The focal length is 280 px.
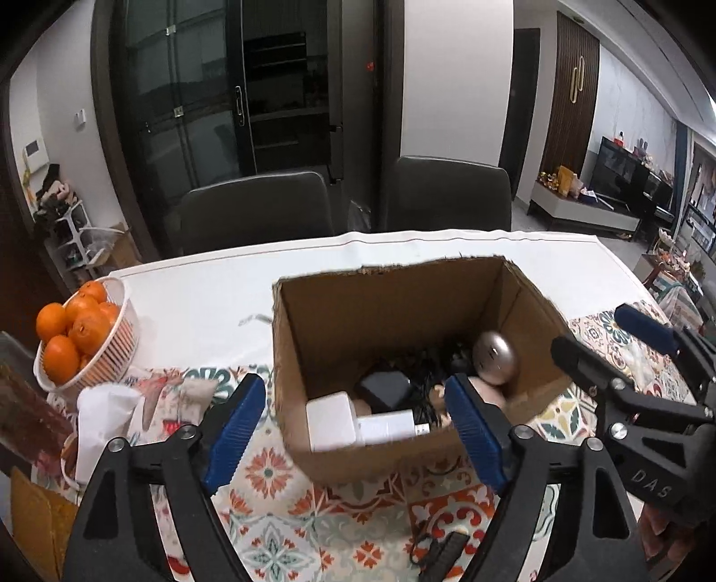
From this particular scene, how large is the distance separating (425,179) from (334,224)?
107.6 cm

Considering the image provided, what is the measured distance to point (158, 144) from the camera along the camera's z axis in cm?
98.5

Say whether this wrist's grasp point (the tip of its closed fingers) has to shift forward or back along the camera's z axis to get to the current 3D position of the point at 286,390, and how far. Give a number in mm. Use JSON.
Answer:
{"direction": "forward", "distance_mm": 37}

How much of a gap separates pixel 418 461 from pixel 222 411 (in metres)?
0.193

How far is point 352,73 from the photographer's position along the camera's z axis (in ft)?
3.360

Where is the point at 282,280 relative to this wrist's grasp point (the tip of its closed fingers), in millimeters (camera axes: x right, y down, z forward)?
(-61, -55, 93)

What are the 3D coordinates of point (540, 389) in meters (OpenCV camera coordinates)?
(0.122, 0.056, 0.145)

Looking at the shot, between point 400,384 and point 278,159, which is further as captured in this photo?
point 278,159

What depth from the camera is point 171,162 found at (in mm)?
1083

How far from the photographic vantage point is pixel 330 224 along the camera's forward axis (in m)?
0.591

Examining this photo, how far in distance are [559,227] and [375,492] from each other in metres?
2.766

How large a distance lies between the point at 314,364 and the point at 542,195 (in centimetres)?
271.9

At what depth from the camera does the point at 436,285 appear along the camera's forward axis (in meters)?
0.259

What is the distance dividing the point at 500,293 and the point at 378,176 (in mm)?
1386

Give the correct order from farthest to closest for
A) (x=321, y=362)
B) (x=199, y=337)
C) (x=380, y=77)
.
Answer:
(x=380, y=77)
(x=199, y=337)
(x=321, y=362)

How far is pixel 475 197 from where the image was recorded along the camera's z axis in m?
0.685

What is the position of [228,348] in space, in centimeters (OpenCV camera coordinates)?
(-17.7, 6.2, 35.4)

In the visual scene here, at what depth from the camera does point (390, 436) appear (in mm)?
237

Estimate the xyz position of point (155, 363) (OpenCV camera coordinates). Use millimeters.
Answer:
(-303, 90, 330)

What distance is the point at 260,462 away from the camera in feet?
0.812

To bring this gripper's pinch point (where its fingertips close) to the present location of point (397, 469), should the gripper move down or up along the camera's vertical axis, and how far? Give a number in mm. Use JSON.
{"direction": "down", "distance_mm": 119}

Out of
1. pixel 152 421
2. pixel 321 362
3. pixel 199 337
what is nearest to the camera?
pixel 152 421

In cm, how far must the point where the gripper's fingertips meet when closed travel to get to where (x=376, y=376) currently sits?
15.8

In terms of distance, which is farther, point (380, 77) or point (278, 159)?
point (278, 159)

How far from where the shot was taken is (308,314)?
0.256 m

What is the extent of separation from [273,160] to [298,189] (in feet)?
8.781

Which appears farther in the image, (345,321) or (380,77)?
(380,77)
